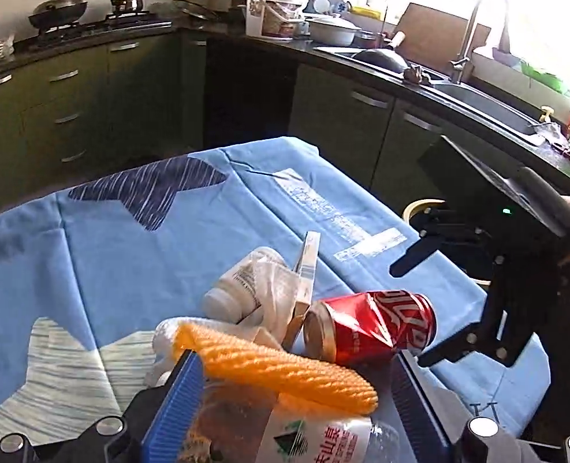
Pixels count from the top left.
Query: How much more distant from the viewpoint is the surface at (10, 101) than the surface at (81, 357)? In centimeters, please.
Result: roughly 90.5 centimeters
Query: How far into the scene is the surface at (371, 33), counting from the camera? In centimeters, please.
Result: roughly 134.2 centimeters
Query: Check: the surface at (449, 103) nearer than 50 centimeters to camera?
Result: no
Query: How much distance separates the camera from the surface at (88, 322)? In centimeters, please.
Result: roughly 30.4 centimeters
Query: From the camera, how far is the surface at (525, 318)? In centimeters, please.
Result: roughly 19.9 centimeters
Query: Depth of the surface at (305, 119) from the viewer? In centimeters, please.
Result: roughly 121.4 centimeters
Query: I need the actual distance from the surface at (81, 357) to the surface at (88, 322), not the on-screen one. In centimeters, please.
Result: roughly 4.1 centimeters
